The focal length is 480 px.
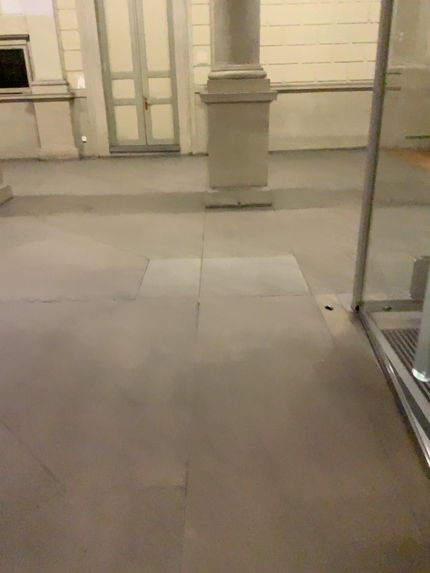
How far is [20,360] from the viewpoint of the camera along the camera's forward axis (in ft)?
9.16

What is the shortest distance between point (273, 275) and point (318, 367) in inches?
52.4

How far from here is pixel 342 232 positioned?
4.88m

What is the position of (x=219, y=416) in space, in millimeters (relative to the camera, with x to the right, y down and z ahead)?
(26, 651, 2279)

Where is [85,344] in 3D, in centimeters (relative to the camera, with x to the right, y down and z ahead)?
(-80, 40, 295)

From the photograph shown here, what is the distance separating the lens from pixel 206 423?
7.34ft

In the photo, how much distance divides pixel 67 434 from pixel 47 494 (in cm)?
35

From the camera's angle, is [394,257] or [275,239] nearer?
[394,257]

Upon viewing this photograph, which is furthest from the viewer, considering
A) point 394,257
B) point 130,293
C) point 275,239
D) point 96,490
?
point 275,239

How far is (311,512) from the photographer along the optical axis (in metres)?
1.76

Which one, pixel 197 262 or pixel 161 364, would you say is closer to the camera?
pixel 161 364

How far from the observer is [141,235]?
4.96 m

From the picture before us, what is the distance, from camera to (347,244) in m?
4.59

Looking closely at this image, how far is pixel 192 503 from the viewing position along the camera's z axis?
5.92 feet

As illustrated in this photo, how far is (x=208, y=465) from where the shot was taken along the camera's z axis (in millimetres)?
1980

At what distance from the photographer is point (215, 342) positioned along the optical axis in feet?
9.66

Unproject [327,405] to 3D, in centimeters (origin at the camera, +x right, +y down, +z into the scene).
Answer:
(55, 61, 233)

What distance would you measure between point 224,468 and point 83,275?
249 cm

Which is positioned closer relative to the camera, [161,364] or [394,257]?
[161,364]

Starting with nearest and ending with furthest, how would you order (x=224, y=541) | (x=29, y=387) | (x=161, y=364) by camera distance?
(x=224, y=541) → (x=29, y=387) → (x=161, y=364)

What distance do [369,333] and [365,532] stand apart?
1523 mm

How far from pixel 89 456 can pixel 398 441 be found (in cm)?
134

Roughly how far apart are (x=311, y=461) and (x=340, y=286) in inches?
74.6
